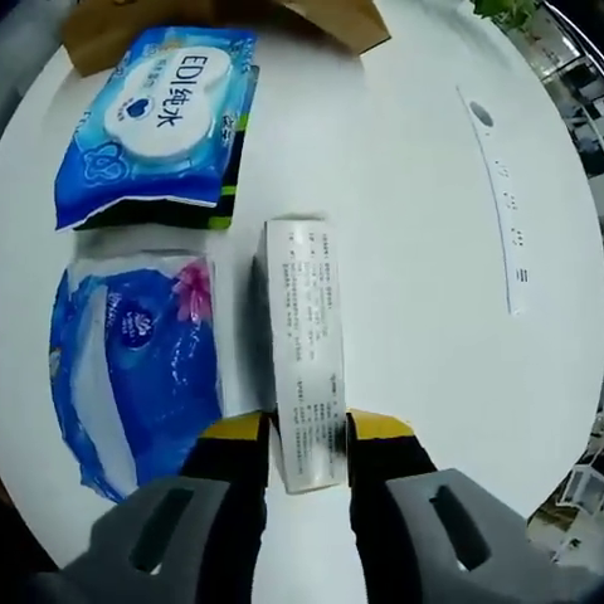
Input: I'm about to grab the long white carton near (305, 346). How wide is it? Answer in a sentence.
Output: Side to side, the width of the long white carton near (305, 346) is about 2.7 cm.
Input: Estimate how far from the lens the blue tissue pack near (136, 365) is. Answer in a sentence.
Output: In camera coordinates, the blue tissue pack near (136, 365) has a depth of 8.8 cm.
Input: Is the blue-and-white wipes pack near (161, 120) or the white table near (444, 290) the nearer one? Answer in a sentence.
Output: In the depth comparison of the blue-and-white wipes pack near (161, 120) and the white table near (444, 290), the closer one is the blue-and-white wipes pack.
Input: From where this photo was taken, how far away is the long white carton near (305, 346)? Answer in a sentence.
Output: The picture puts the long white carton near (305, 346) at a depth of 9.8 cm.
